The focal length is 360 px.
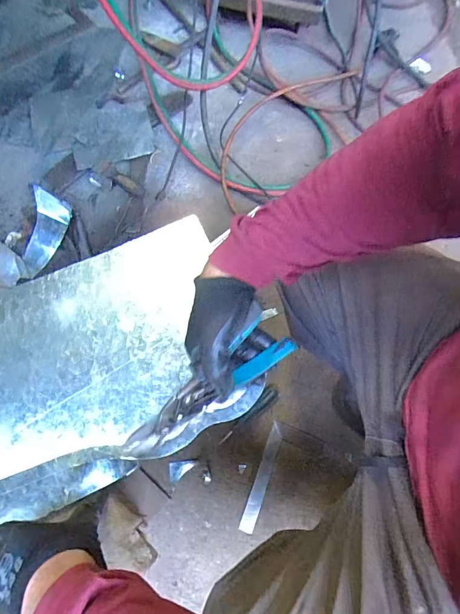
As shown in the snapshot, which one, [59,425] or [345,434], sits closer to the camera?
[59,425]

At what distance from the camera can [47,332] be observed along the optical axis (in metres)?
0.498

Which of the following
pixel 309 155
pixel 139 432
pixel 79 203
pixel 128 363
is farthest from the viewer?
pixel 309 155

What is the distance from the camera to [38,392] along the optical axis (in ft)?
1.550

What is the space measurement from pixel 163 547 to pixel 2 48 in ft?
4.575

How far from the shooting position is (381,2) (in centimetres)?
118.7

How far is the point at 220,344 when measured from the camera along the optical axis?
354mm

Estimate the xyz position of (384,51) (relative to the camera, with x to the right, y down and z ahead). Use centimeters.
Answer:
(51.2, -84.5, 119.4)

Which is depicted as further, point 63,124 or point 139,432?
point 63,124

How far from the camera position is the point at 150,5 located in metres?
1.109

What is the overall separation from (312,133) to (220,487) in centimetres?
95.6

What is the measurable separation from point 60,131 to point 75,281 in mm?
634

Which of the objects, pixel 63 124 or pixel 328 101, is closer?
pixel 63 124

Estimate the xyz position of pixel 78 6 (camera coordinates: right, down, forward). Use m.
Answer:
(-0.466, -0.924, 1.108)

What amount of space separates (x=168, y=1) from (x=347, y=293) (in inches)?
44.95

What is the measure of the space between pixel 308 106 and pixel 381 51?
1.327 ft

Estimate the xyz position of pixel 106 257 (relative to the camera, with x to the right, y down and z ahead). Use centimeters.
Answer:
(-18.6, -7.5, 54.0)

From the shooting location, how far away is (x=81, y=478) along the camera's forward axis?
0.435m

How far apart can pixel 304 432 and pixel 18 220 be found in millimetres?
828

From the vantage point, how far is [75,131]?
0.946 m

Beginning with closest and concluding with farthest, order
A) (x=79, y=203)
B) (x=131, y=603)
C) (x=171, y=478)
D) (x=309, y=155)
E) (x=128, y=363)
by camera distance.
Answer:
1. (x=131, y=603)
2. (x=128, y=363)
3. (x=171, y=478)
4. (x=79, y=203)
5. (x=309, y=155)

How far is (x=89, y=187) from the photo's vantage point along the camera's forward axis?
91.9 centimetres

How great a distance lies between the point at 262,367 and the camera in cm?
43.8
